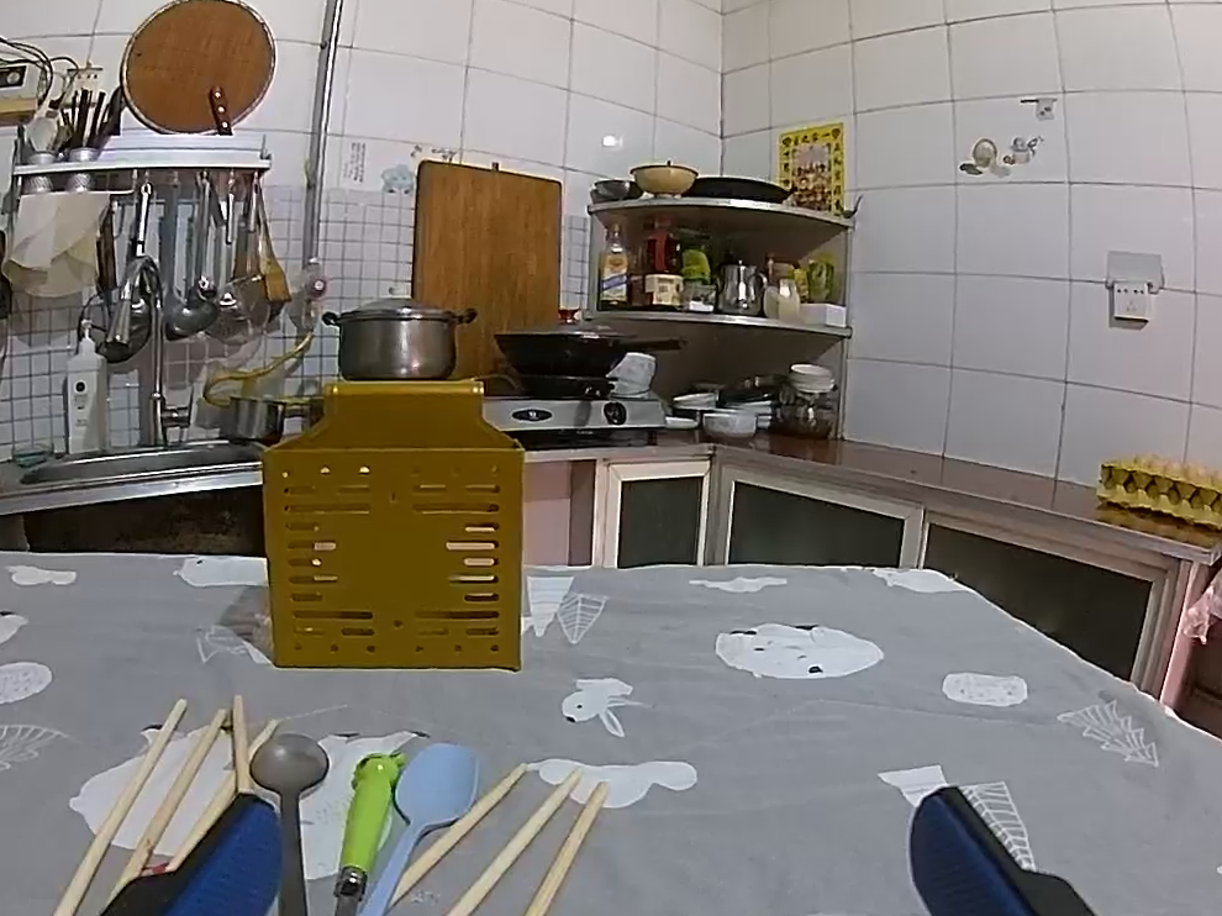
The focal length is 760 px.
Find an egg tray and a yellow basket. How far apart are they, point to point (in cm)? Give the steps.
Egg tray: at (1190, 493), depth ≈ 110.9 cm
Yellow basket: at (394, 510), depth ≈ 42.4 cm
Difference in the image plane ≈ 124.9 cm
Depth difference = 110.9 - 42.4 = 68.5 cm
Distance = √(difference in the image plane² + depth difference²) = √(124.9² + 68.5²) = 142.5 cm
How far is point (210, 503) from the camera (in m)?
1.18
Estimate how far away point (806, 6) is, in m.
1.88
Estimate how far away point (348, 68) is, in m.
1.52
